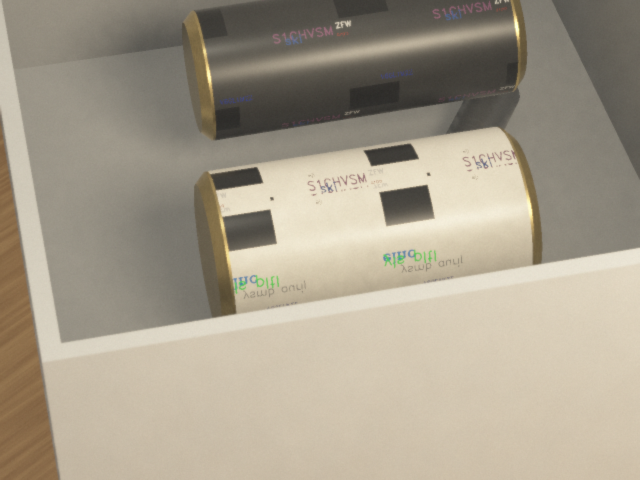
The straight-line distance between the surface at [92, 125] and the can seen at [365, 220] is 18cm.
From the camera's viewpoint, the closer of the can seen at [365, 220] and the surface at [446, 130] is the can seen at [365, 220].
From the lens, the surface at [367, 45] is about 80cm away.
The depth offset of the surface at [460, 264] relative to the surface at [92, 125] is -12cm.
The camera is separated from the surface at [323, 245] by 73cm.
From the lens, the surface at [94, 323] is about 78cm away.
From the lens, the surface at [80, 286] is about 79cm away.
